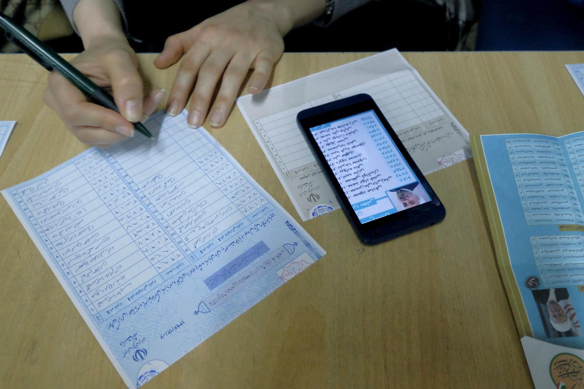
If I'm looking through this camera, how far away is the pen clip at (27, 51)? I'd say 32.7 centimetres.
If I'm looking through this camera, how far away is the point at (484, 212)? I'd say 35.1 centimetres.
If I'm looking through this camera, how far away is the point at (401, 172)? I'd say 35.8 centimetres.
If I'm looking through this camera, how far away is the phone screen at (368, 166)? I'd say 36.0 centimetres.
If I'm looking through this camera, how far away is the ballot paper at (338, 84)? I'd say 41.8 centimetres.
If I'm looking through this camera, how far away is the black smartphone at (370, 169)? I'd say 35.8 centimetres.
